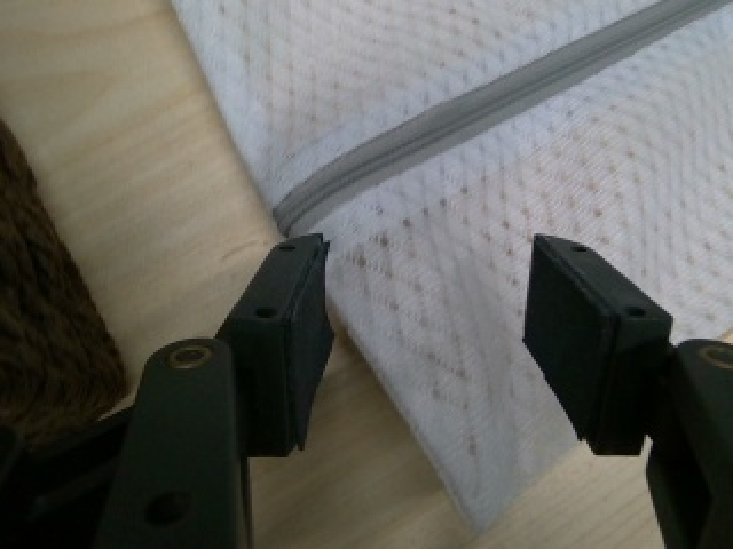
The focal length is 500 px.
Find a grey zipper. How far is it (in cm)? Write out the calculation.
Location: (479, 108)
Opposite edges: (488, 84), (506, 118)
Size in pixels = sqrt((506 - 488)**2 + (118 - 84)**2) = 38 px
Physical size ~ 1.1 cm
Distance from the camera = focal length * physical size / size in pixels = 500 * 1.1 / 38 = 14.5 cm
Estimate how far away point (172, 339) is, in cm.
11.6
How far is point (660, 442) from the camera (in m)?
0.07
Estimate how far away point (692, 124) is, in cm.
14.0
